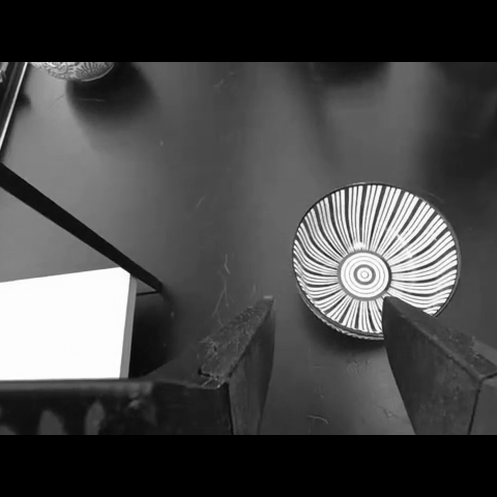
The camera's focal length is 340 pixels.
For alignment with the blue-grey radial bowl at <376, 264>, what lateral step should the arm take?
right: 55 mm

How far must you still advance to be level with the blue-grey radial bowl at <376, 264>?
around 168 mm

